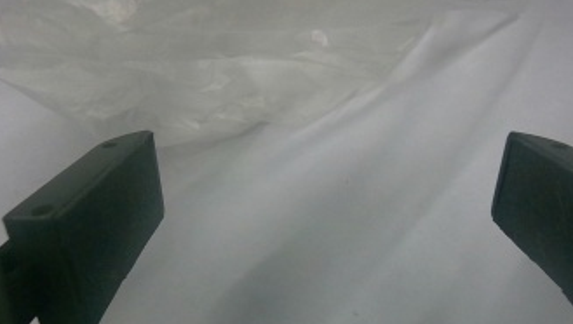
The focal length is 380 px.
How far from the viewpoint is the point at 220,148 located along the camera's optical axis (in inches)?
6.17

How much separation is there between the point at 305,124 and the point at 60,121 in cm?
11.3

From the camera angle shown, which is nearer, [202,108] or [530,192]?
[530,192]

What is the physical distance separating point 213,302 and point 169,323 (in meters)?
0.014

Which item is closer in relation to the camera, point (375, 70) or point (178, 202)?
point (178, 202)

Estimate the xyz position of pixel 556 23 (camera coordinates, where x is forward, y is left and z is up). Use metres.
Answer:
(0.193, -0.143, 0.074)

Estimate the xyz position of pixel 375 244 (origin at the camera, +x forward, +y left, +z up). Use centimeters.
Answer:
(12.5, -3.0, -2.8)

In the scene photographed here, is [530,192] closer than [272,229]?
Yes

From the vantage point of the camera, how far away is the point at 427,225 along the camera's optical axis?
0.419 ft

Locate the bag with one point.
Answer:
(194, 47)

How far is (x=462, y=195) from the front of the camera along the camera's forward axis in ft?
0.439

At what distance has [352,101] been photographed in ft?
0.550

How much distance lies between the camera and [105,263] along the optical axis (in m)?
0.074

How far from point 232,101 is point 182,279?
8.0 centimetres

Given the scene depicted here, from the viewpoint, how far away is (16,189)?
15.3 cm

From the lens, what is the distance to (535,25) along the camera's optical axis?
19.3cm

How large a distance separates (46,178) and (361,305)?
13.1 cm

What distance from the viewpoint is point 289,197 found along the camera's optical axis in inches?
5.50
